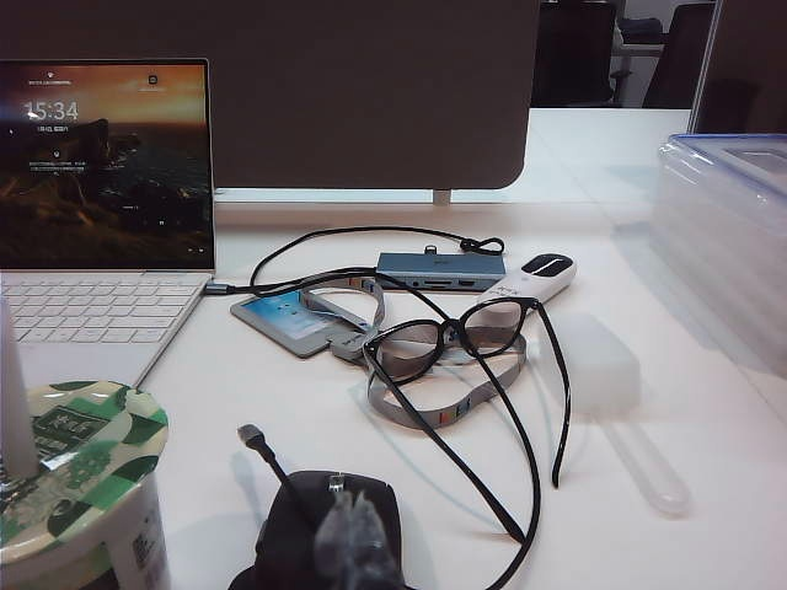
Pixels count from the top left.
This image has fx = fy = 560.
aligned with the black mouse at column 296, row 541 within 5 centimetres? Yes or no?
no
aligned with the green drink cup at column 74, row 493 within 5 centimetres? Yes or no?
no
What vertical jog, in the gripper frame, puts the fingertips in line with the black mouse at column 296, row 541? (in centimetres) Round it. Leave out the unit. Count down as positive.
+12
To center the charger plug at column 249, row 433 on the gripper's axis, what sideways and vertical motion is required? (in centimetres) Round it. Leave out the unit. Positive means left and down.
+7, +13
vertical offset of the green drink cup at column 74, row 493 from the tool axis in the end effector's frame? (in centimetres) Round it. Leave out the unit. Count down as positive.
+7
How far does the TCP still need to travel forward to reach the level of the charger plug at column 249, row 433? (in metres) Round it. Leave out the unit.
0.14
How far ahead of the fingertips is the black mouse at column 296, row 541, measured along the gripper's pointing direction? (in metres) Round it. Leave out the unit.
0.08
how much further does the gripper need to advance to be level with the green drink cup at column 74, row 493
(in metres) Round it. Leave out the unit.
0.06
